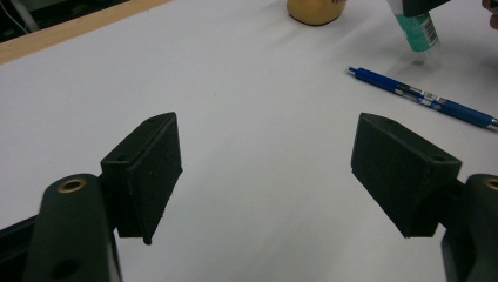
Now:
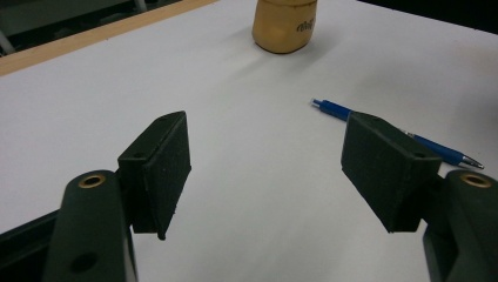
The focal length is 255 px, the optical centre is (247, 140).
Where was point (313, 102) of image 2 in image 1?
[348, 70]
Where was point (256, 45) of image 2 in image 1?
[290, 17]
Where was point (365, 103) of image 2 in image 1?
[398, 72]
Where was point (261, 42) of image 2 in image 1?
[295, 14]
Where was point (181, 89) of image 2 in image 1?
[224, 57]
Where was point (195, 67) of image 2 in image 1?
[234, 37]
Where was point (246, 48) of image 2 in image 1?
[279, 20]
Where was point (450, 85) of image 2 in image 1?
[482, 56]
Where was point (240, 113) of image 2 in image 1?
[280, 78]
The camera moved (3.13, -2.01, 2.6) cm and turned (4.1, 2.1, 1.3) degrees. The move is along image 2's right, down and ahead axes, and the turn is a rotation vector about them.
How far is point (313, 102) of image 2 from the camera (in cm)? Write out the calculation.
Match in image 1: (348, 70)
Lens distortion: small
With the camera's turn undone = (348, 70) rotated by (-4.1, -2.1, -1.3) degrees = (334, 88)
Disparity in x = 334 - 313 = 21 px
Pixels from centre = 334 - 247 = 87 px
Depth = (focal length * move right - pixels from centre * move ahead) / disparity = (255 * 3.13 - 87 * 2.6) / 21 = (798.15 - 226.2) / 21 = 571.95 / 21 = 27.2 cm
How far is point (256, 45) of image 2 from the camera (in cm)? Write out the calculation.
Match in image 1: (290, 17)
Lens distortion: small
With the camera's turn undone = (290, 17) rotated by (-4.1, -2.1, -1.3) degrees = (277, 39)
Disparity in x = 277 - 256 = 21 px
Pixels from centre = 277 - 247 = 30 px
Depth = (focal length * move right - pixels from centre * move ahead) / disparity = (255 * 3.13 - 30 * 2.6) / 21 = (798.15 - 78) / 21 = 720.15 / 21 = 34.3 cm
